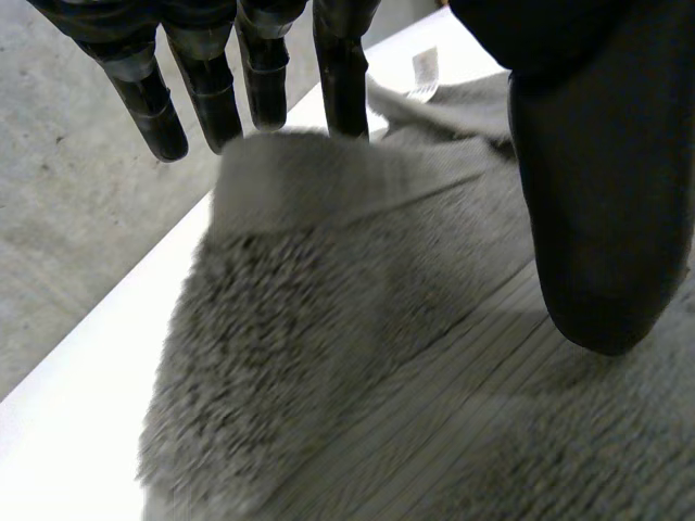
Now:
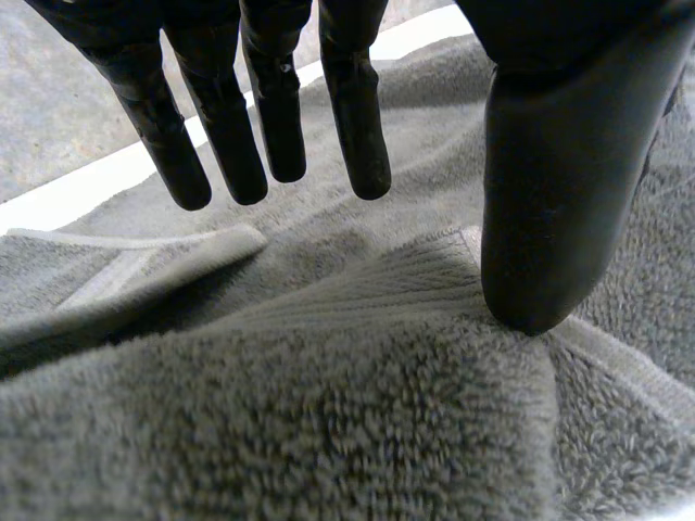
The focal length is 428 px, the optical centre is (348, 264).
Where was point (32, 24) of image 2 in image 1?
out of view
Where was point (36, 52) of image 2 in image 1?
out of view
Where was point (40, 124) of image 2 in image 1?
out of view
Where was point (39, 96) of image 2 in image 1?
out of view
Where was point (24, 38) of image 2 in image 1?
out of view
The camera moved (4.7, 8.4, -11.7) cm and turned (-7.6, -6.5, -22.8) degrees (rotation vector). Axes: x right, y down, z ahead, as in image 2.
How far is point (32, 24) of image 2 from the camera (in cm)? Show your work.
Same point in image 1: out of view, so can't triangulate
Depth ≈ 53.6 cm
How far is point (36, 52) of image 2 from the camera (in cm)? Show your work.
Same point in image 1: out of view, so can't triangulate
Depth ≈ 54.6 cm
